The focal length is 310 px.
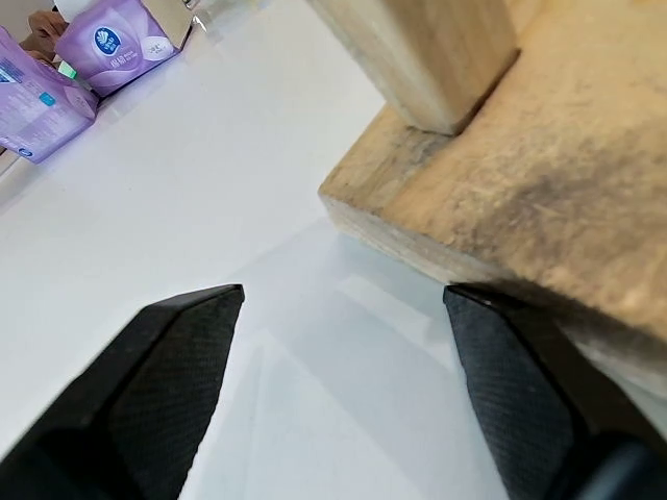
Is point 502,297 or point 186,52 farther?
point 186,52

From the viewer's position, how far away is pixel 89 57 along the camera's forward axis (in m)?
0.34

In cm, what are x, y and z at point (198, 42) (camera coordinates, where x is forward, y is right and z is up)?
(33.3, -15.0, 24.4)

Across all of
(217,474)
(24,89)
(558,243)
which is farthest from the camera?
(24,89)

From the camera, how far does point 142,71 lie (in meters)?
0.35

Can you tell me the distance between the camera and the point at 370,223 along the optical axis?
0.10 metres

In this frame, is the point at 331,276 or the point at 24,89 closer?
the point at 331,276

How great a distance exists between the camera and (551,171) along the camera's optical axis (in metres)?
0.07

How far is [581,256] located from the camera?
63mm

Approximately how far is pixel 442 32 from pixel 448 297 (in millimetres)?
67

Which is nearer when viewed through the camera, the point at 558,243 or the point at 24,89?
the point at 558,243

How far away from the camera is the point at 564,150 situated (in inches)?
2.87

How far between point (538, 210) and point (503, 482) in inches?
2.35

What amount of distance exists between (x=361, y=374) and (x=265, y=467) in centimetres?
3.8

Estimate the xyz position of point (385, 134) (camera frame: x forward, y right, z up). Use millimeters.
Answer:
(108, 15, 47)

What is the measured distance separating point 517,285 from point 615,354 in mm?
24

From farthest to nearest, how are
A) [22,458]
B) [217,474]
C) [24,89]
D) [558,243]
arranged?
[24,89], [217,474], [558,243], [22,458]

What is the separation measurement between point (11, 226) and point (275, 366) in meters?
0.34

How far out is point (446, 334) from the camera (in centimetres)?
9.1

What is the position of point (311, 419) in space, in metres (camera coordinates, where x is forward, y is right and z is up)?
(0.094, -0.009, -0.044)

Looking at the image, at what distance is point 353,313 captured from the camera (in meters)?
0.11

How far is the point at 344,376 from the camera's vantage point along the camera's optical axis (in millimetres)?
97

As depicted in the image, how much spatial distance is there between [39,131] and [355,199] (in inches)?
16.71
